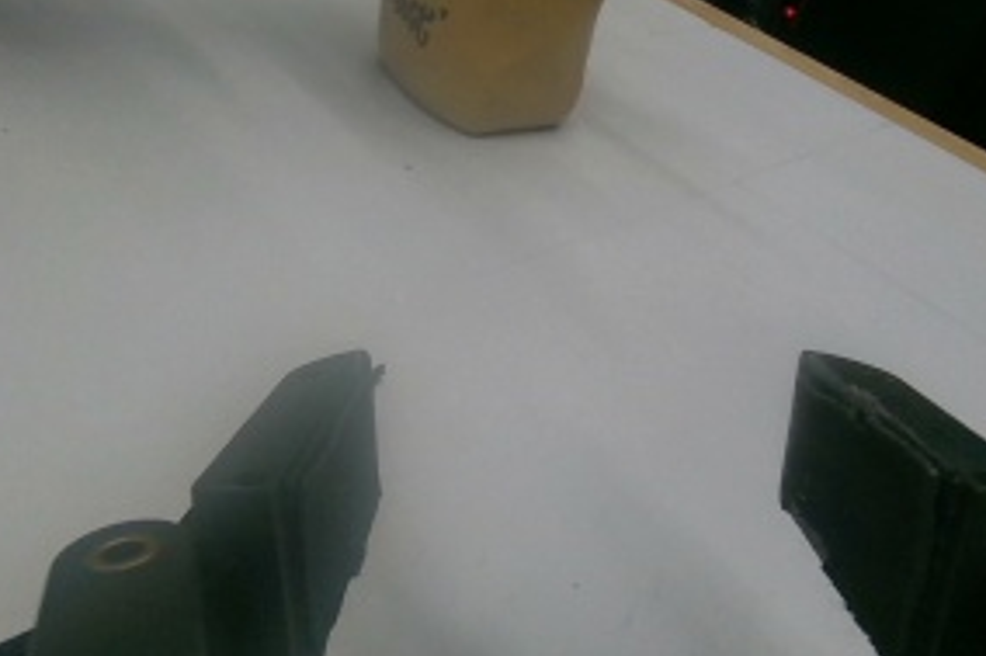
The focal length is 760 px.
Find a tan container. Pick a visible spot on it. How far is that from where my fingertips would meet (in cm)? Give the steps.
Where the fingertips would meet: at (582, 428), depth ≈ 11.2 cm
Tan container: at (484, 29), depth ≈ 25.1 cm
Ahead = object depth - fingertip depth = 25.1 - 11.2 = 13.9 cm
Right of the fingertips ≈ -2.2 cm
Down from the fingertips ≈ -12.5 cm
Distance = √(ahead² + right² + down²) = √(13.9² + (-2.2)² + (-12.5)²) = 18.8 cm
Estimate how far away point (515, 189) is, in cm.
25.7
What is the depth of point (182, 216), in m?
0.207
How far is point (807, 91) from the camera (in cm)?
39.4
